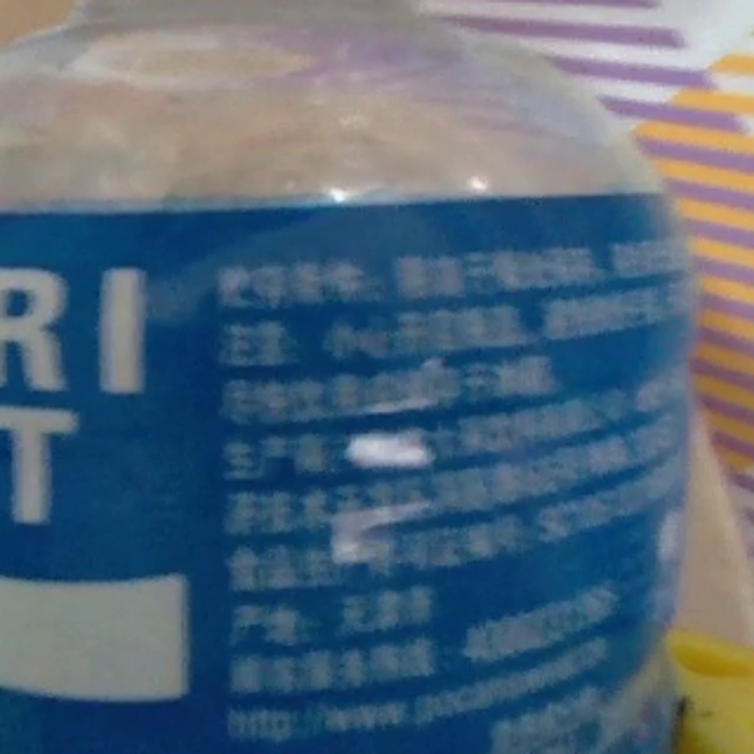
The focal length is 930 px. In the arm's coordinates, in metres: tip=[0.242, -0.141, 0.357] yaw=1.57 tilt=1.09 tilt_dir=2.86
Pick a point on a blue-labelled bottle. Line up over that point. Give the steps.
Blue-labelled bottle: pixel (255, 316)
Where the gripper would land: (281, 670)
Error right in the picture ~ -0.027 m
Error up in the picture ~ 0.008 m
Picture right, in the arm's axes = (cos(yaw), sin(yaw)) = (cos(1.57), sin(1.57)) = (0.001, 1.000)
Picture up, in the arm's axes = (-sin(yaw), cos(yaw)) = (-1.000, 0.001)
Move = error right * picture right + error up * picture up = -0.027 * (0.001, 1.000) + 0.008 * (-1.000, 0.001) = (-0.008, -0.027) m
New position = tip + move = (0.242, -0.141) + (-0.008, -0.027) = (0.234, -0.168) m
Length of the move = sqrt((-0.008)**2 + (-0.027)**2) = 0.028 m
Lined up to begin with (within 0.02 m)? 0.028 >= 0.02, so no
